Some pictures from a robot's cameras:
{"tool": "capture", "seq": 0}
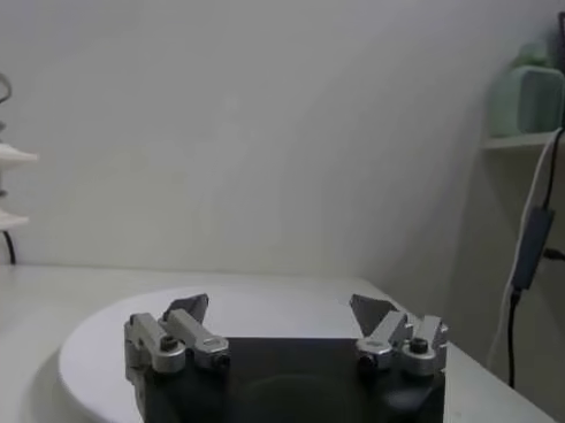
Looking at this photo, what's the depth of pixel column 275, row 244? I'd say 28.3 in.
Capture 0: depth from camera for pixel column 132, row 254 It's 26.7 in away.
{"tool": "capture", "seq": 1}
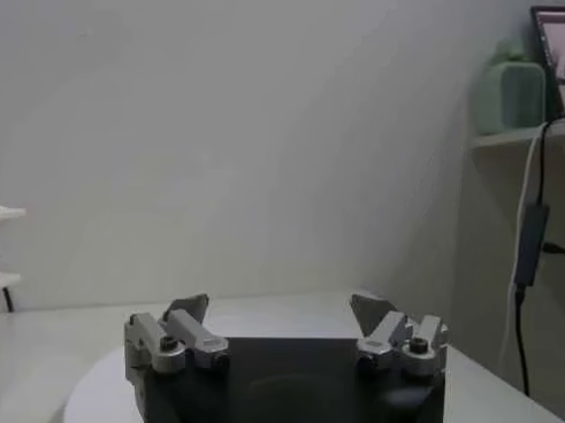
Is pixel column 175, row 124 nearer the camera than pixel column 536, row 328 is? yes
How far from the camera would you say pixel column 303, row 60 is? It's about 27.1 in away.
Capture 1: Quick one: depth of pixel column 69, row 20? I'd say 24.2 in.
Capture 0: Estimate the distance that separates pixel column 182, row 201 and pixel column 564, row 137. It comes to 24.2 in.
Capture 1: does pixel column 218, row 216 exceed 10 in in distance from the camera yes
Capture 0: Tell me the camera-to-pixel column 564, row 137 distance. Its depth is about 23.2 in.
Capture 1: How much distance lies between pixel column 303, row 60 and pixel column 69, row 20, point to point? The distance is about 15.8 in.
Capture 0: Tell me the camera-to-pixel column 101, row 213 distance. Roughly 26.0 in.
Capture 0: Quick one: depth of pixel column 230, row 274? Around 27.8 in.
